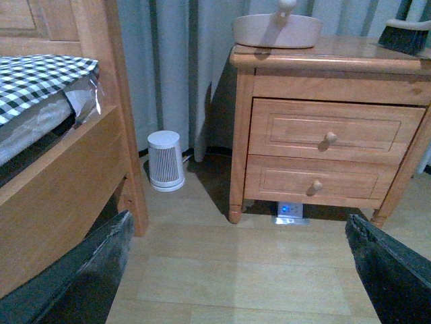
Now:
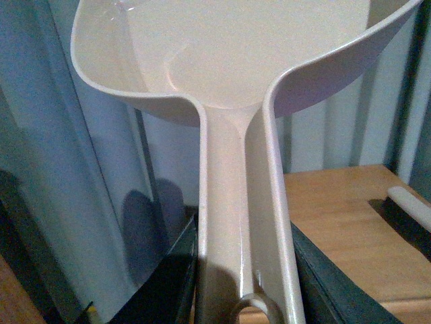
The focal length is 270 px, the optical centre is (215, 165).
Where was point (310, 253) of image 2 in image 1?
on the gripper
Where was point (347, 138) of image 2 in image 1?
hidden
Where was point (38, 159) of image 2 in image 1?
hidden
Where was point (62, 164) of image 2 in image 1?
hidden
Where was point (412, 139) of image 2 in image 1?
out of view
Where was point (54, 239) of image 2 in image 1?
hidden
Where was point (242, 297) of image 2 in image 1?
moved
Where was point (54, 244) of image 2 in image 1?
hidden
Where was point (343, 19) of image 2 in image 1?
out of view
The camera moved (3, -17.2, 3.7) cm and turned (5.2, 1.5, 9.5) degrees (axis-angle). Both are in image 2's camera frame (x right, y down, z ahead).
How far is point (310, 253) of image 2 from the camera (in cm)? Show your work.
Same point in image 1: it moves with the camera, so can't triangulate
Depth: about 7.4 cm
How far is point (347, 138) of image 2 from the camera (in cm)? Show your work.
Same point in image 1: hidden, so can't triangulate
Depth: about 71.9 cm
